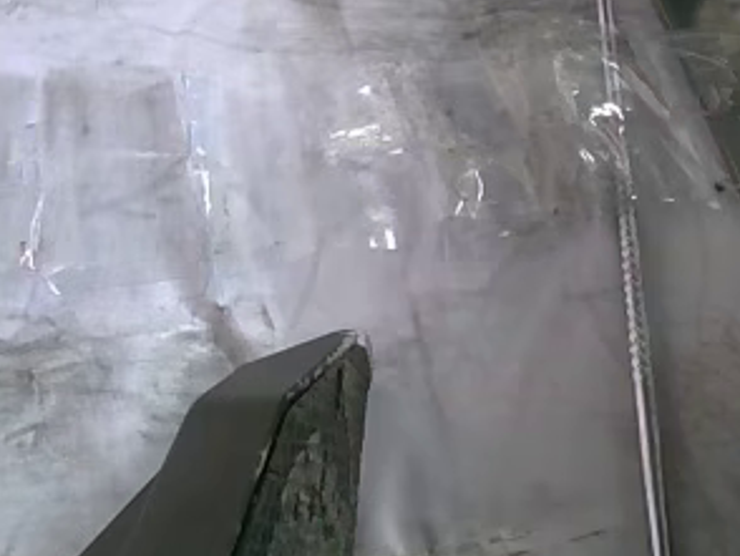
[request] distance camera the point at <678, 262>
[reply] 11.0 centimetres
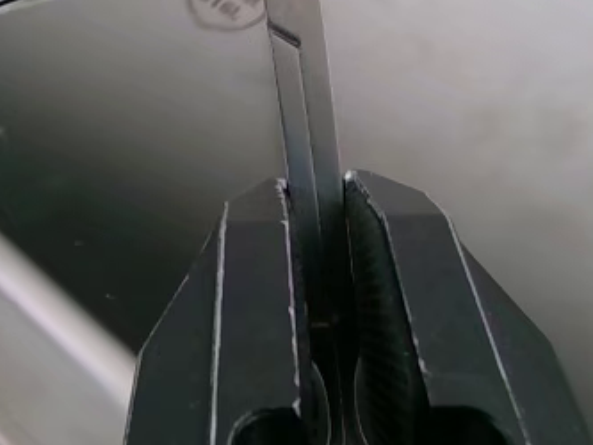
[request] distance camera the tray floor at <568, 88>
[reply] 12.9 centimetres
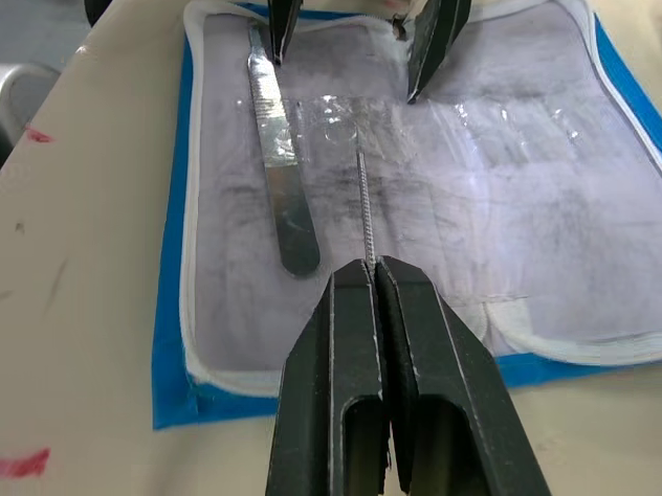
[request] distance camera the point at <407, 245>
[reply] 12.4 centimetres
